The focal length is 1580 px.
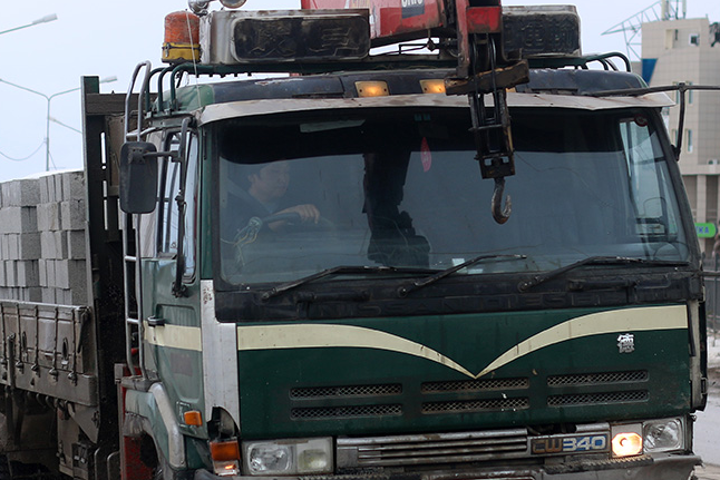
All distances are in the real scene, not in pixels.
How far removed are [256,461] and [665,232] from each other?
201cm

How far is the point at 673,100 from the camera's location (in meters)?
7.11

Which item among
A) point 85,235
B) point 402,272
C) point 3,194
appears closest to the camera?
point 402,272

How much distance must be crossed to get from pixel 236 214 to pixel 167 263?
0.71 m

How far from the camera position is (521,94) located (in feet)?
22.2

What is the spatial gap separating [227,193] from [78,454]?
10.2ft

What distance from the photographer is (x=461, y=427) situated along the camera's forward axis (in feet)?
20.9

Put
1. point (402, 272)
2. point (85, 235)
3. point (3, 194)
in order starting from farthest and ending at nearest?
point (3, 194), point (85, 235), point (402, 272)

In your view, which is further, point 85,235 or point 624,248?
point 85,235

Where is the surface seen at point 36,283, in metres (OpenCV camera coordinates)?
(-2.08, 0.28, 10.17)

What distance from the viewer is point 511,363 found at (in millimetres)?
6380

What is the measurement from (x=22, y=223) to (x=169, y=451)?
406 cm

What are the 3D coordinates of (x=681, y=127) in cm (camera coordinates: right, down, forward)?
(144, -50, 704)

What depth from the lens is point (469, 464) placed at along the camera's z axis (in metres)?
6.40

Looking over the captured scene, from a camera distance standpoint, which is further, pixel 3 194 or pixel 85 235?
pixel 3 194

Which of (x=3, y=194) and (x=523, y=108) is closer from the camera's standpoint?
(x=523, y=108)

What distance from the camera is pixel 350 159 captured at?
6603 millimetres

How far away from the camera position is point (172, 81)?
727 cm

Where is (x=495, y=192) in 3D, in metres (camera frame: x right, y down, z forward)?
(0.55, -0.20, 6.45)

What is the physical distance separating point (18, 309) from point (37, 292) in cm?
37

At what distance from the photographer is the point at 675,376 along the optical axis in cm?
664

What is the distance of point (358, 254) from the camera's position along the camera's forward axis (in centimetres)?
642

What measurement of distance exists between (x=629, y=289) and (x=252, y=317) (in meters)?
1.57
